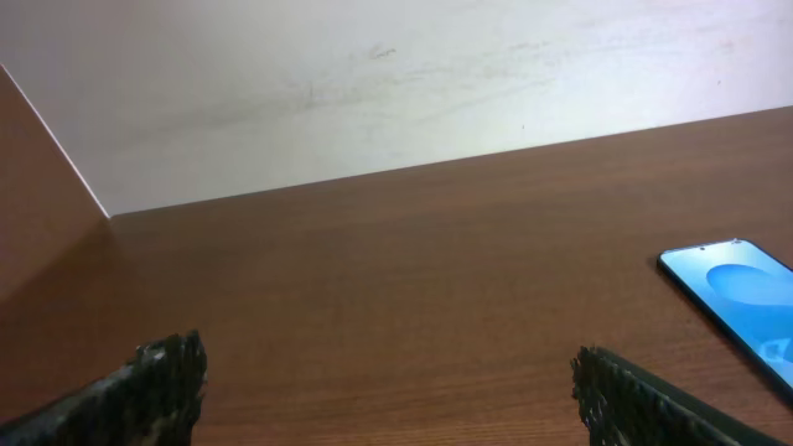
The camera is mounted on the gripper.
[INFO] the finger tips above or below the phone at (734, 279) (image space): below
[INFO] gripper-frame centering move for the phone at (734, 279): right 260 mm, down 101 mm
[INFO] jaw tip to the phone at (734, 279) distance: 335 mm
